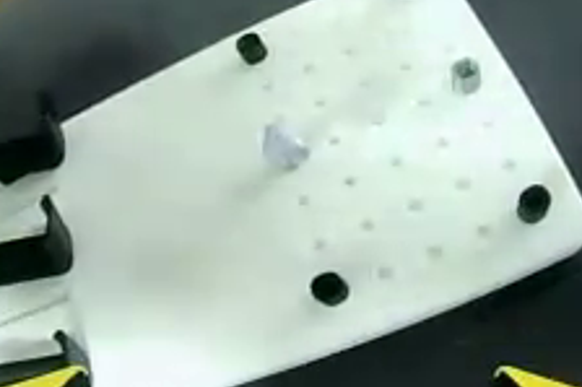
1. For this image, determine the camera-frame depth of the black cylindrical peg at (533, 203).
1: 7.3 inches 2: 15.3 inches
1
